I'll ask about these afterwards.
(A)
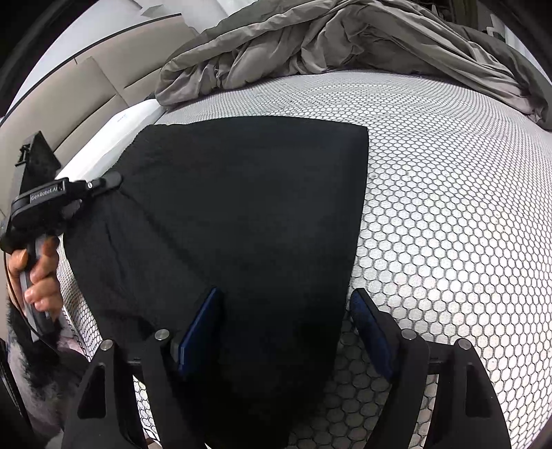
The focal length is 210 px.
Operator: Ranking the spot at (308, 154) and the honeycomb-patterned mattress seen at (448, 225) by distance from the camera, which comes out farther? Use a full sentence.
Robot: Looking at the spot at (308, 154) and the honeycomb-patterned mattress seen at (448, 225), the one further back is the spot at (308, 154).
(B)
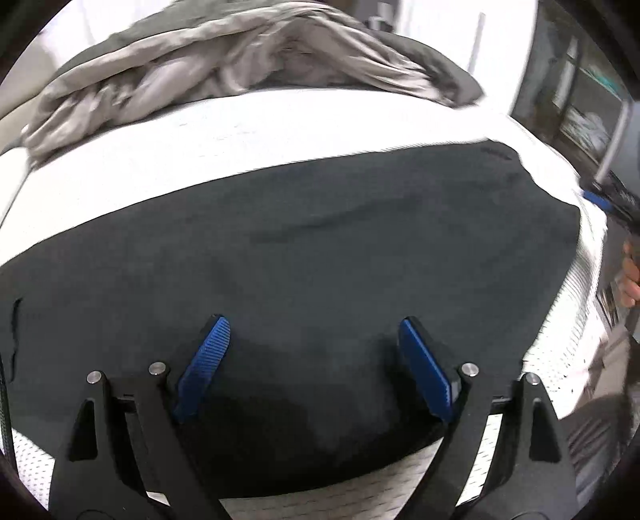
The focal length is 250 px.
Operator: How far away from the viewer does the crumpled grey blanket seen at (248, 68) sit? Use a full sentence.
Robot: Along the camera's viewing axis, the crumpled grey blanket seen at (248, 68) is 21.2 inches out.
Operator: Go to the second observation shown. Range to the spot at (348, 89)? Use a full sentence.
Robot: The distance between the lens and the spot at (348, 89) is 28.5 inches.
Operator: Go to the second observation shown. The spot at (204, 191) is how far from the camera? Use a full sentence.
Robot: In camera coordinates, the spot at (204, 191) has a depth of 11.3 inches.
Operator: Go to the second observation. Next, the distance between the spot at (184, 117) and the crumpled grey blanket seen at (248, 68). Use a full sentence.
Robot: The actual distance between the spot at (184, 117) and the crumpled grey blanket seen at (248, 68) is close to 9.3 inches.
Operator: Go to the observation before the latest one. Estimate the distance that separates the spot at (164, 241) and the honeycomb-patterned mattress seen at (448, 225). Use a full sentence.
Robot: The 3D distance between the spot at (164, 241) and the honeycomb-patterned mattress seen at (448, 225) comes to 10.5 inches.
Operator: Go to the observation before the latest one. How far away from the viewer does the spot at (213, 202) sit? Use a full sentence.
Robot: The range from the camera to the spot at (213, 202) is 8.2 inches.
